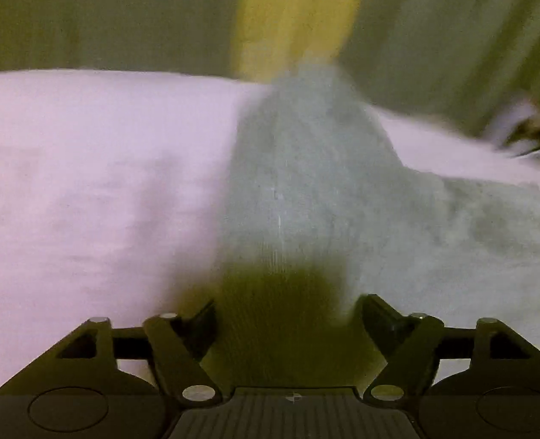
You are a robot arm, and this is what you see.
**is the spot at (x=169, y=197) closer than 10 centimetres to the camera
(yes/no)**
no

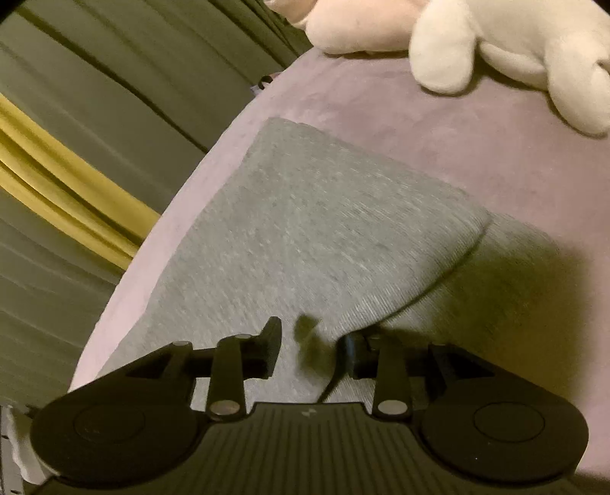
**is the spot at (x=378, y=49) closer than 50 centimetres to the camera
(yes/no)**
yes

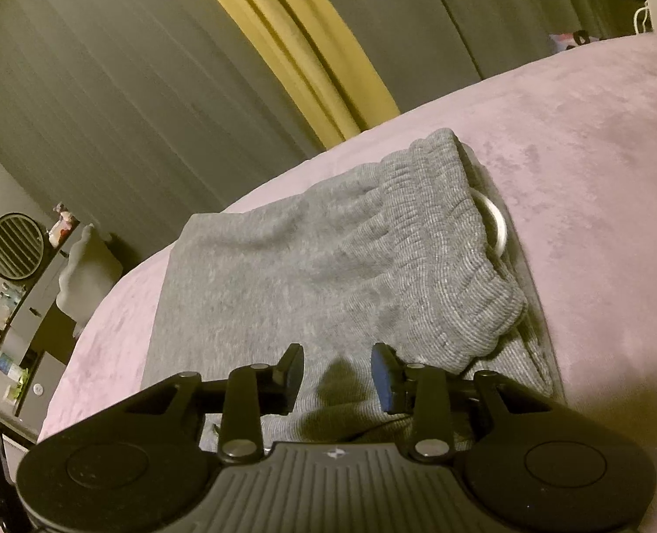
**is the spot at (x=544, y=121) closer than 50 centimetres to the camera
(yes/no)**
yes

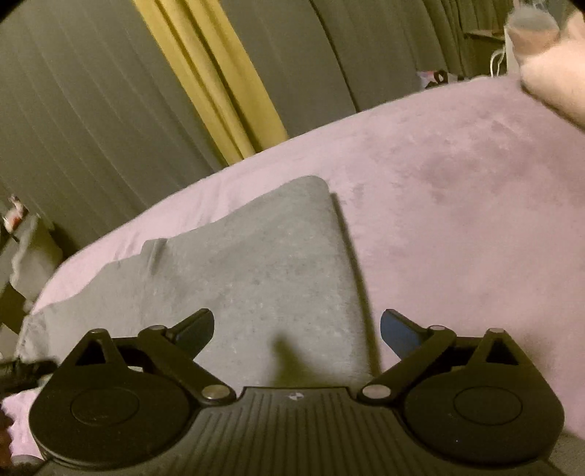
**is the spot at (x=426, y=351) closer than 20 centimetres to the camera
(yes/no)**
yes

